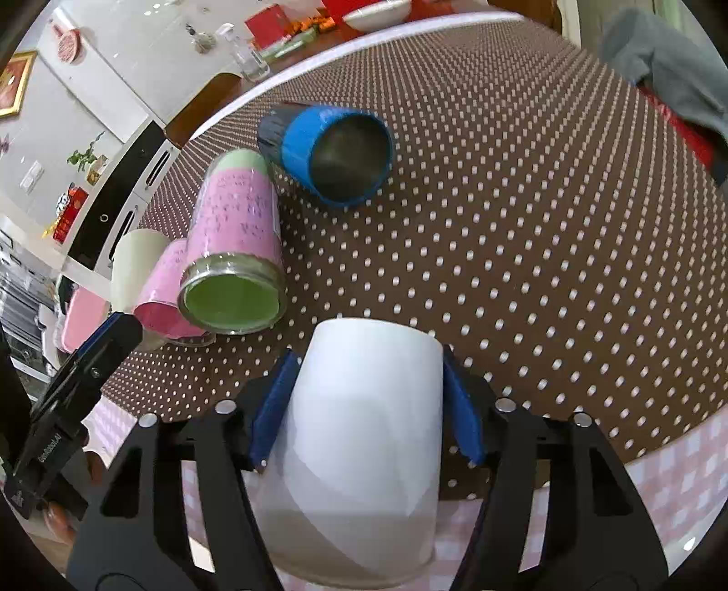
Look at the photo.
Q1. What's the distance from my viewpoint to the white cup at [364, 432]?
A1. 7.6 centimeters

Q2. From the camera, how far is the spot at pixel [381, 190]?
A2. 19.5 centimeters

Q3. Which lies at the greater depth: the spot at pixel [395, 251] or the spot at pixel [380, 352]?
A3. The spot at pixel [395, 251]

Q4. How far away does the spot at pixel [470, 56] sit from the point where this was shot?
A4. 24.9 centimeters

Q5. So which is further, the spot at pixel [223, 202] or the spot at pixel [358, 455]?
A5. The spot at pixel [223, 202]

